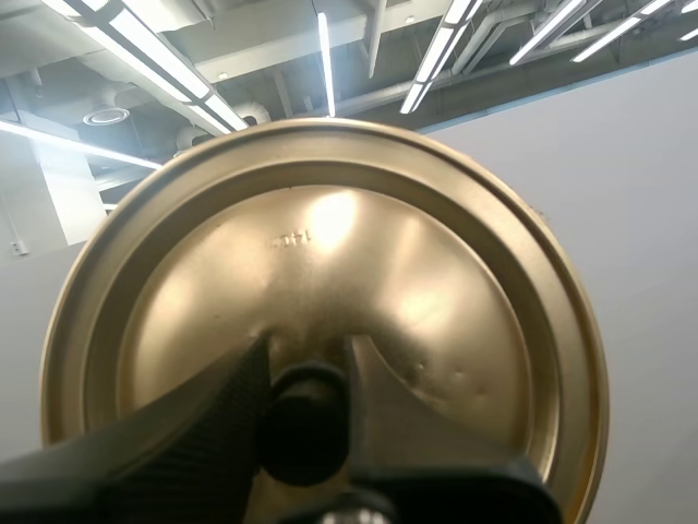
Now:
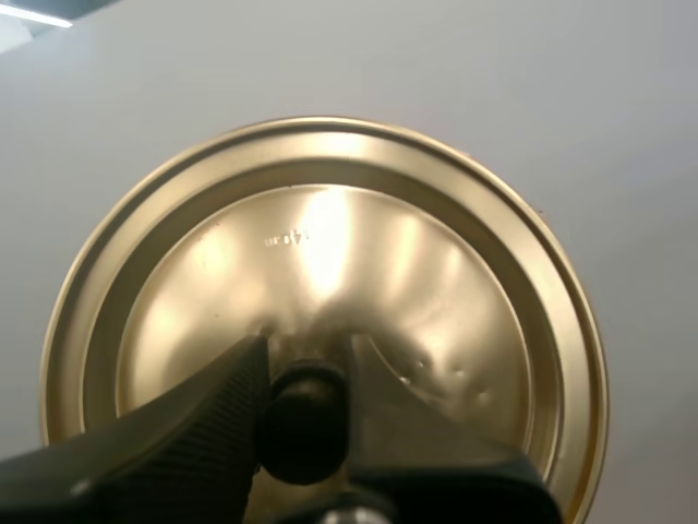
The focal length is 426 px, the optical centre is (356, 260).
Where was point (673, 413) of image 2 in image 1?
[632, 506]
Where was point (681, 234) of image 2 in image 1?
[612, 350]
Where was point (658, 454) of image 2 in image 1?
out of view
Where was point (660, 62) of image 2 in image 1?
[580, 233]
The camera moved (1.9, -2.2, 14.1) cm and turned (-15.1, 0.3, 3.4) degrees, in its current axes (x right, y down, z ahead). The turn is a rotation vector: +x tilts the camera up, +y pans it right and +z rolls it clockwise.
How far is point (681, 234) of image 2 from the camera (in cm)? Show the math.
In image 1: (612, 350)
Lens distortion: small
Corrected for the turn = (612, 350) rotated by (15.1, -0.3, -3.4) degrees = (607, 221)
Shift in x = 607 - 681 = -74 px
Pixels from centre = 607 - 356 = 251 px
Depth = (focal length × move right - pixels from centre × move ahead) / shift = (426 × 1.9 - 251 × 14.1) / (-74) = (809.4 - 3539.1) / (-74) = -2729.7 / (-74) = 36.9 cm
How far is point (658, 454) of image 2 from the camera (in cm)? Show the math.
In image 1: out of view, so can't triangulate
Depth by eye ≈ 46.2 cm
